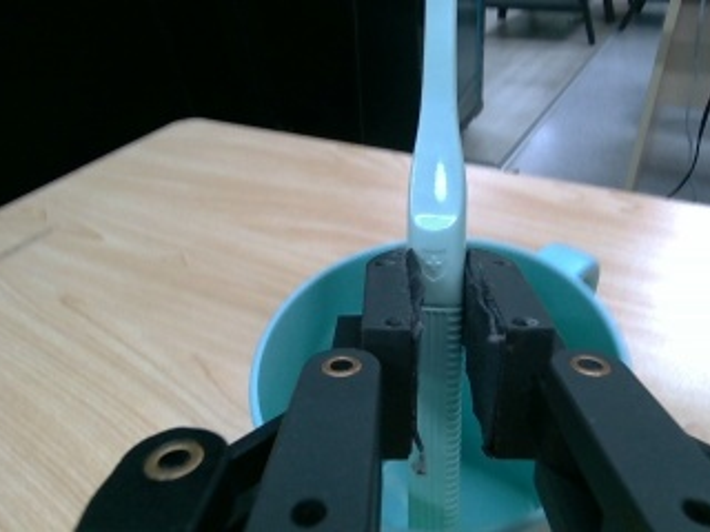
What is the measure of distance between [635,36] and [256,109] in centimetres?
243.6

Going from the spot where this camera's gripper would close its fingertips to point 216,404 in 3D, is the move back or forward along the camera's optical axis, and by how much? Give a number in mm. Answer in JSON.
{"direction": "forward", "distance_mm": 122}

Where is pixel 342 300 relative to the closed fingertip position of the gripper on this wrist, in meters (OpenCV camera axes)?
(-0.022, 0.003, 0.027)

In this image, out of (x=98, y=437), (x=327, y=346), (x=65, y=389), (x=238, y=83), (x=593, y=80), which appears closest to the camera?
(x=327, y=346)

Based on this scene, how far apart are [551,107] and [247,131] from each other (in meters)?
1.840

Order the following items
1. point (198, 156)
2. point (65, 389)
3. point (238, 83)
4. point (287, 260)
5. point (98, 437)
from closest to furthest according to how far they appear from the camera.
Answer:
point (98, 437) → point (65, 389) → point (287, 260) → point (198, 156) → point (238, 83)

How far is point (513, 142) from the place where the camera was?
1769mm

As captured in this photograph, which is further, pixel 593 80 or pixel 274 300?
pixel 593 80

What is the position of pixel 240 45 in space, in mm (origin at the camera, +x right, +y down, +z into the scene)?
(-286, -559, 1246)

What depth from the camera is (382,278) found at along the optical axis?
0.090 m

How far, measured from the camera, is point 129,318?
29.1 cm

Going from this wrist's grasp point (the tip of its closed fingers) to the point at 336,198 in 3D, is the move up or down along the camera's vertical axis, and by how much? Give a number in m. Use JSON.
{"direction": "up", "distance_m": 0.057}

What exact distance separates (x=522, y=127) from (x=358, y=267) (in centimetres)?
192.7

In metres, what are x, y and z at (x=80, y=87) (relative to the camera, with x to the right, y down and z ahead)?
(-0.537, -0.353, 0.997)

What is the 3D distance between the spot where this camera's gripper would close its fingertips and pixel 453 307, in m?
0.016

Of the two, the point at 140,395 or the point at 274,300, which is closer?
the point at 140,395

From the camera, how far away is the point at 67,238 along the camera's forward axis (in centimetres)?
37.3

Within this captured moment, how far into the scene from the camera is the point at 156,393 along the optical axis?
0.243 m

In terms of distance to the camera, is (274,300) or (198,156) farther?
(198,156)

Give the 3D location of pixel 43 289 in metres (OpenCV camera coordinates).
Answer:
(-0.198, 0.015, 0.325)

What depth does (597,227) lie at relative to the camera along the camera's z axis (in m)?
0.296

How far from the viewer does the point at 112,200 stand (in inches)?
16.17

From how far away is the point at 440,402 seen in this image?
0.318 feet

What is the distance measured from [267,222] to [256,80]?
109.6cm

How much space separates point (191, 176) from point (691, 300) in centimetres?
38.2

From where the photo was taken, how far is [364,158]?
41.5 centimetres

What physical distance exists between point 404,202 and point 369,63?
101.4 cm
